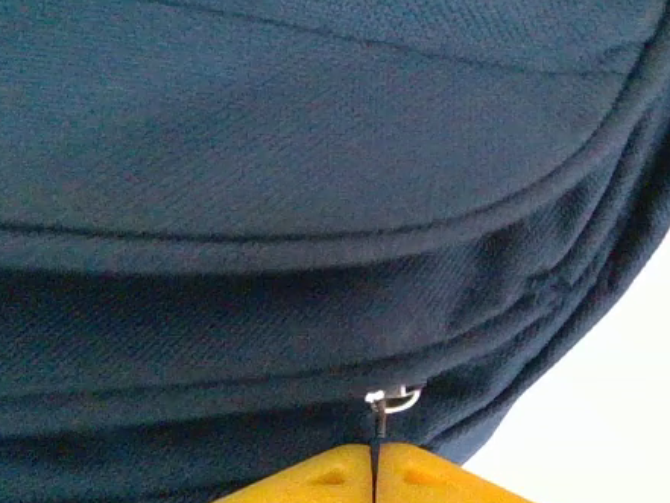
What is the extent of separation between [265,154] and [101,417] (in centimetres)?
4.6

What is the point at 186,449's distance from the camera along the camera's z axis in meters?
0.099

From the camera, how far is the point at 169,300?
0.297ft

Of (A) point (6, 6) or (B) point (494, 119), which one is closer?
(A) point (6, 6)

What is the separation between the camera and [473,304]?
0.106 m

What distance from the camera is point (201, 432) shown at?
0.100 metres

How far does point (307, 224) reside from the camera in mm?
88

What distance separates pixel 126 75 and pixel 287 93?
0.071 ft

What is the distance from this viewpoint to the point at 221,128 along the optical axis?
8.5 centimetres

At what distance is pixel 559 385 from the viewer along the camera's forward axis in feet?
0.505

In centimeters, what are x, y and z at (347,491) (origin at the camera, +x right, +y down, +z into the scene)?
(0.2, 3.0, 7.5)

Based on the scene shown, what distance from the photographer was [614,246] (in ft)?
0.421

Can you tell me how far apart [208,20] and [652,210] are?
0.099 metres

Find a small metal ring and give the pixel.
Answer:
(394,400)

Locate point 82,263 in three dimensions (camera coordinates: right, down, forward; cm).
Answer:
(-3.4, 0.2, 8.1)

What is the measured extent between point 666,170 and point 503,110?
51 millimetres
